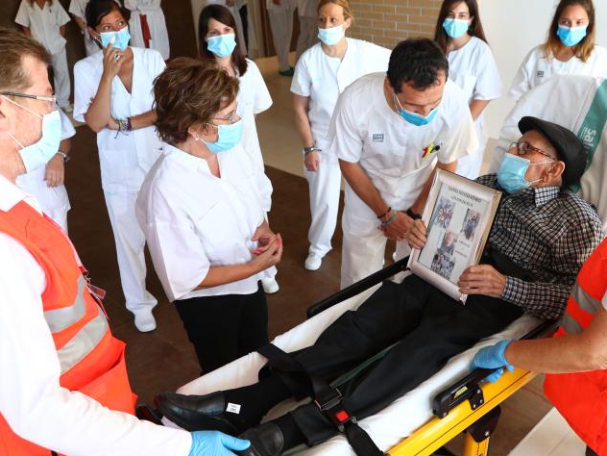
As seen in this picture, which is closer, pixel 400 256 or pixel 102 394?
pixel 102 394

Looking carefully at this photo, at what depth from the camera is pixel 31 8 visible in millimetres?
7690

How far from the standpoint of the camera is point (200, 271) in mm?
2125

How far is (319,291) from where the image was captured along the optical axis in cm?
386

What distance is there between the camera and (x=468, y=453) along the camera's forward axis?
6.95 ft

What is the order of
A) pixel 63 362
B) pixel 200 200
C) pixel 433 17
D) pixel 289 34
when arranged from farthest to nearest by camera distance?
1. pixel 289 34
2. pixel 433 17
3. pixel 200 200
4. pixel 63 362

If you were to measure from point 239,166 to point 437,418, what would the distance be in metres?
1.22

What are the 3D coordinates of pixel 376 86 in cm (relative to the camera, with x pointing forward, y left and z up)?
(285, -36, 70)

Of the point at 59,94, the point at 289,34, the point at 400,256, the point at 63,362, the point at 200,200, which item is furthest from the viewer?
the point at 289,34

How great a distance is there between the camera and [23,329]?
1.13m

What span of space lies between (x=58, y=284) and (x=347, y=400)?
102 cm

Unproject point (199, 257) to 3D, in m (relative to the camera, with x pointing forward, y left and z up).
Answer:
(2.12, 0.38, -0.11)

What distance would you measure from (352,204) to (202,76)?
1.36m

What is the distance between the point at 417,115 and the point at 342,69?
1.31m

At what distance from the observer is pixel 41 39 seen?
788cm

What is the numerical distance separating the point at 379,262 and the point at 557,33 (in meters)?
1.89

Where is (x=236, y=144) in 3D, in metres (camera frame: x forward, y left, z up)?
(2.28, 0.26, 0.32)

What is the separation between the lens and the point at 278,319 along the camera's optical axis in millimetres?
3576

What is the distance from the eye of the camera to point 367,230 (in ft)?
10.4

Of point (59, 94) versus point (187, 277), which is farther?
point (59, 94)

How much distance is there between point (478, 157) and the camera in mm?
4098

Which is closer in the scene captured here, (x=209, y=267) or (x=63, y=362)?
(x=63, y=362)

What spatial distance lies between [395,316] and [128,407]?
3.64 feet
